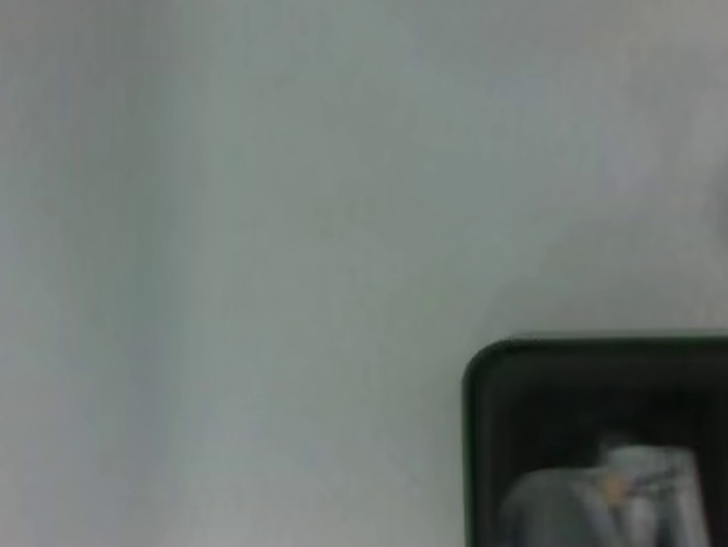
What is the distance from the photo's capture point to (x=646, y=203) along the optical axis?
244mm

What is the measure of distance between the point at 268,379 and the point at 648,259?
0.271 ft

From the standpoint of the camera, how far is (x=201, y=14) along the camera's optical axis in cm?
25.0

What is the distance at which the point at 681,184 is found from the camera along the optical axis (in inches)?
9.61

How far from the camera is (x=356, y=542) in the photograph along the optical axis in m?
0.24

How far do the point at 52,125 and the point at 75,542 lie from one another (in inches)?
3.50

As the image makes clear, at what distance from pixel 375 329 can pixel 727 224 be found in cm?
7.5

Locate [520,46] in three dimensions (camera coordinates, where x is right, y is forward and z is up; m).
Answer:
(0.033, 0.248, 0.048)

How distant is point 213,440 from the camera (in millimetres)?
241

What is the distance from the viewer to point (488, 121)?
9.70 inches

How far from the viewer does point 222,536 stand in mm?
239

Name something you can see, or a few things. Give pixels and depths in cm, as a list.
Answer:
- tray wall (478, 459): 22.9 cm

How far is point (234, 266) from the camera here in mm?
244

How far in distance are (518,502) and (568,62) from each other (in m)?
0.09

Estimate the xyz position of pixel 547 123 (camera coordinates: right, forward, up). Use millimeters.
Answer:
(38, 246, 31)
